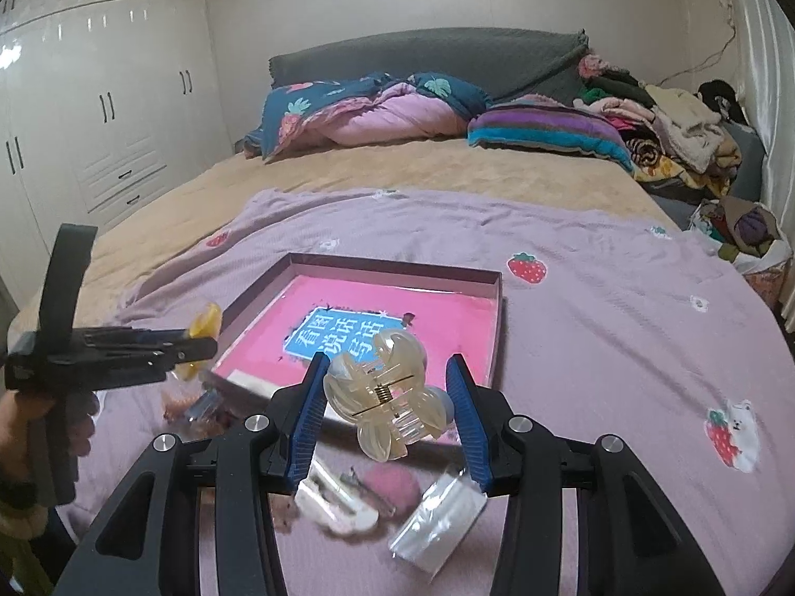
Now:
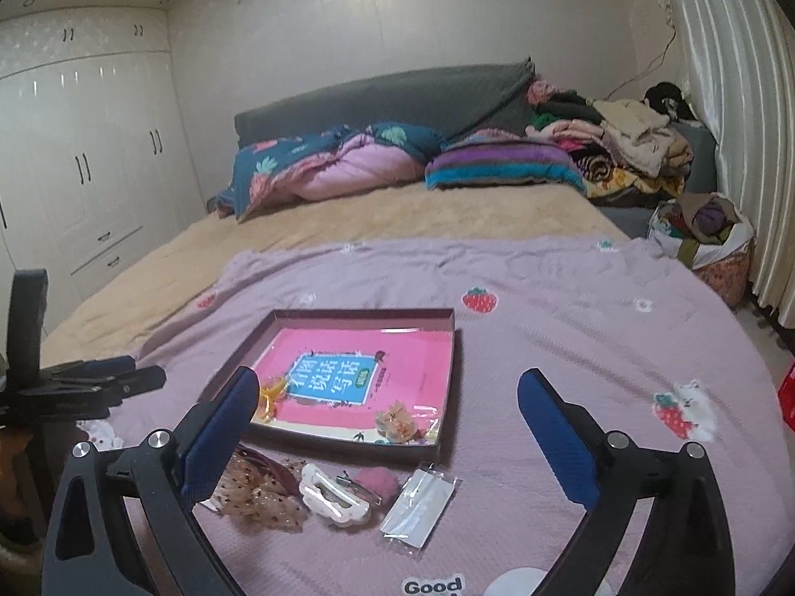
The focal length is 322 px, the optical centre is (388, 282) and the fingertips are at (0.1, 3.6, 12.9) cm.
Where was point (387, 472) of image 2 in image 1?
[405, 475]
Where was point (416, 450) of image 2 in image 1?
[445, 449]
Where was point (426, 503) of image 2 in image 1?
[450, 518]
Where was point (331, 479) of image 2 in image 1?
[333, 475]
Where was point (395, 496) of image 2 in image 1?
[413, 506]
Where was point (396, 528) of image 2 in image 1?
[409, 546]
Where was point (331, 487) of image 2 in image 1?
[333, 485]
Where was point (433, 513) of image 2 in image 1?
[457, 531]
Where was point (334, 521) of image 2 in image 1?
[331, 529]
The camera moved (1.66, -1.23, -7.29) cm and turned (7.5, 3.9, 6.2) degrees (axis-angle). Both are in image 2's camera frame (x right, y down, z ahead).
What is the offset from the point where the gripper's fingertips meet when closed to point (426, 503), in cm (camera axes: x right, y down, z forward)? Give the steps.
In image 1: (450, 518)
Lens distortion: noticeable, but triangulation still works here
Without the rotation = (450, 518) rotated by (-7.5, -3.9, -6.2) degrees = (463, 578)
Disparity in y = 578 − 503 = 75 px
Pixels from centre = 578 − 282 = 296 px
Depth = (focal length × move down − pixels from centre × move ahead) ÷ disparity = (322 × (-1.23) − 296 × (-7.29)) ÷ 75 = (-396.06 − (-2157.84)) ÷ 75 = 1761.78 ÷ 75 = 23.5 cm
Right of the camera ≈ 3.4 cm
Down from the camera ≈ 19.6 cm
From the fingertips = (right, down, depth) − fingertips = (3.4, 19.6, 23.5) − (0.1, 3.6, 12.9) = (3.3, 16.0, 10.6) cm
Would closing now pinch that exact spot? no
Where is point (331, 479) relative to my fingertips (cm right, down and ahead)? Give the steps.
In image 1: (333, 475)
Lens distortion: too large to triangulate
Depth ≈ 25.2 cm
Right of the camera ≈ -5.2 cm
Down from the camera ≈ 18.1 cm
From the fingertips = (right, down, depth) − fingertips = (-5.2, 18.1, 25.2) − (0.1, 3.6, 12.9) = (-5.3, 14.5, 12.3) cm
Would closing now pinch that exact spot? no
